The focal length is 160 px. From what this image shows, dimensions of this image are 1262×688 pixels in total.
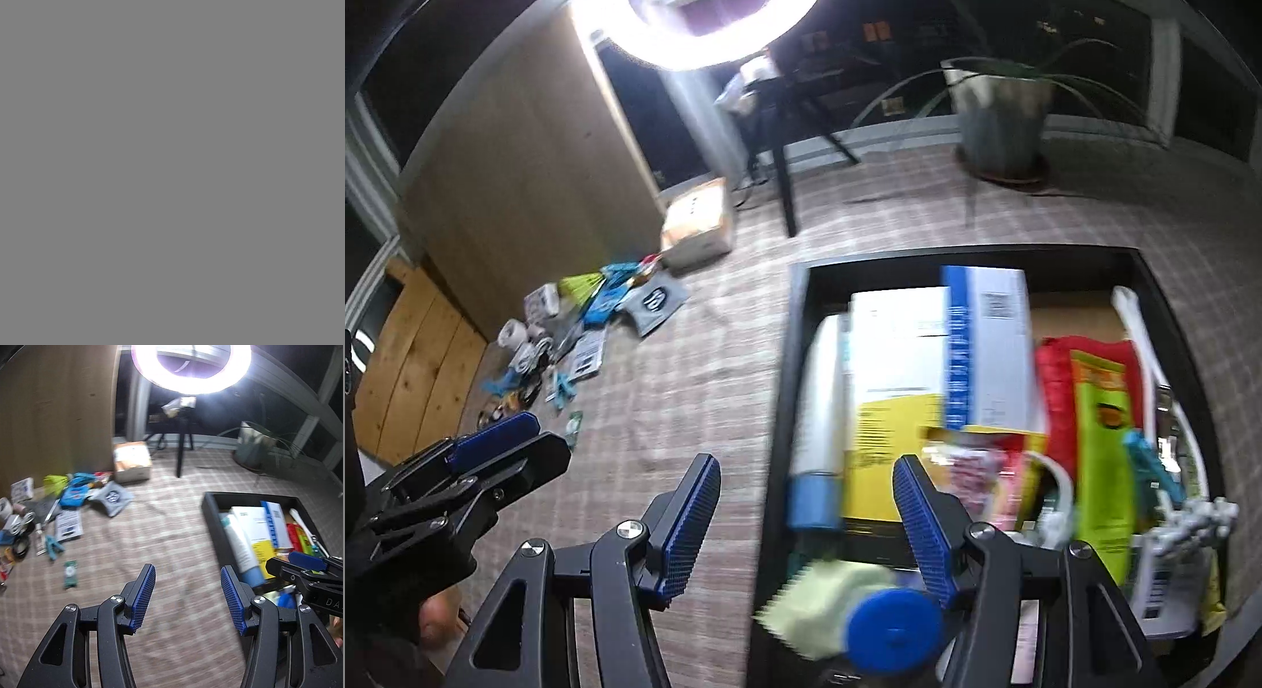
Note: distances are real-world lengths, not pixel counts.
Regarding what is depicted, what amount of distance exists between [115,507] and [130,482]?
0.095 metres

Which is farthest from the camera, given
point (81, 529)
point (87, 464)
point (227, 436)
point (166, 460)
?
point (227, 436)

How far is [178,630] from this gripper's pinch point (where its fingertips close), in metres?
0.165

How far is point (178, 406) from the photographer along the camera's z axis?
1.195 ft

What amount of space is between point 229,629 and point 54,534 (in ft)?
1.271

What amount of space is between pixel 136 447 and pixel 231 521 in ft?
1.024

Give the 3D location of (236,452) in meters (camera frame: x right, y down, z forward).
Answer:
(0.241, -0.247, 0.548)

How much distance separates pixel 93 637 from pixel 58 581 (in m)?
0.118

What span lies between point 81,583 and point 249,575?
28.8cm

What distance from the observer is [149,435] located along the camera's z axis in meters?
0.513

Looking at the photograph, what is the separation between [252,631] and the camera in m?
0.056

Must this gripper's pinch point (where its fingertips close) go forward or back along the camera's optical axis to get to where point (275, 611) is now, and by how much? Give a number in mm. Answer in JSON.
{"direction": "back", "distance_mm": 72}

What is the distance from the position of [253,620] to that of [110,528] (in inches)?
11.97

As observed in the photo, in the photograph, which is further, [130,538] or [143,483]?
[143,483]

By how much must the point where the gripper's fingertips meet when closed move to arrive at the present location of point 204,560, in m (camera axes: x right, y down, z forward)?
(0.049, 0.044, 0.170)

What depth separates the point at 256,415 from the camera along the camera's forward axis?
546mm

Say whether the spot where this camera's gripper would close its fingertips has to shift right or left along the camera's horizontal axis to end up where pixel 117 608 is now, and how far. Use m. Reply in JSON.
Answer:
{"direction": "left", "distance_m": 0.041}

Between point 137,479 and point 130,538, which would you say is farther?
point 137,479

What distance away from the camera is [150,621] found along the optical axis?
0.218 m

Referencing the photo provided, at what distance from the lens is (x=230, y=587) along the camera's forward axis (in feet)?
0.295

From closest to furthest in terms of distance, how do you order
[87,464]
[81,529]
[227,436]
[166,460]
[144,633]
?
[144,633] < [81,529] < [87,464] < [166,460] < [227,436]

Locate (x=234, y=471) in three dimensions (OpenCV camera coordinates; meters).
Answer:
(0.212, -0.154, 0.507)

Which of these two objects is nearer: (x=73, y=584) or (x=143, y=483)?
(x=73, y=584)

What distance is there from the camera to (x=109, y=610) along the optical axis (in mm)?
65

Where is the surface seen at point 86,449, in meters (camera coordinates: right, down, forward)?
(-0.218, -0.169, 0.349)

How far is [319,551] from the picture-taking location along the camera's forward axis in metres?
0.267

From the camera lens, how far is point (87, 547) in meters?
0.281
